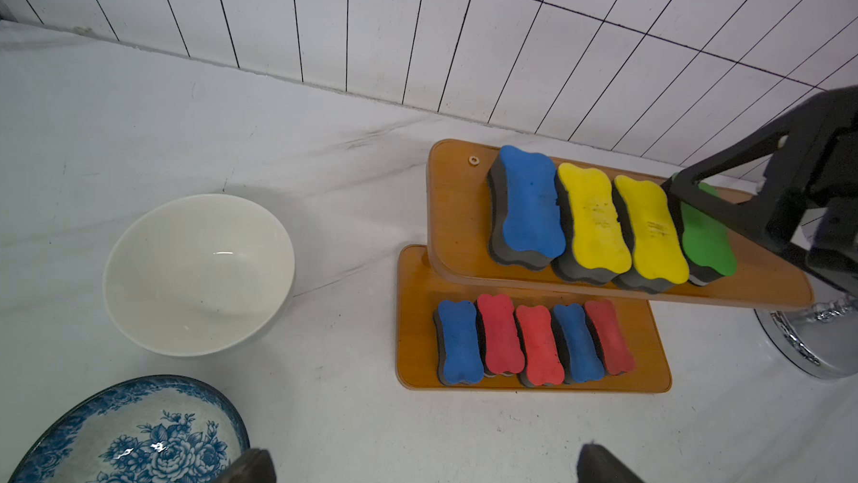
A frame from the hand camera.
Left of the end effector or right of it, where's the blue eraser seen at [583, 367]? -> right
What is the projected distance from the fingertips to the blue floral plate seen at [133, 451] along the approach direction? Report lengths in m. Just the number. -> 0.081
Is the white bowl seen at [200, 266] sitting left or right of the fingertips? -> left
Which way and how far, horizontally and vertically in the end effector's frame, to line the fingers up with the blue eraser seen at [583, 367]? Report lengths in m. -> 0.153 right, then 0.114 down
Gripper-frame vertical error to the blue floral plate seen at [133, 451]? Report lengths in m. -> 0.107 down
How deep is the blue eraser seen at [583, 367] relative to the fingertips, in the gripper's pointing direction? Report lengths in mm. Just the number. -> 166
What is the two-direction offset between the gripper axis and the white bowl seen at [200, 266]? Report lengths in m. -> 0.187 left, then 0.030 down
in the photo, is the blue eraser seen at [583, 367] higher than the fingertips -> yes
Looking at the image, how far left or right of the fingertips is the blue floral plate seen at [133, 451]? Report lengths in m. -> 0.190 left
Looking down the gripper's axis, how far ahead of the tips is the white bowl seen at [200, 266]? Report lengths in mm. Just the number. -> 191
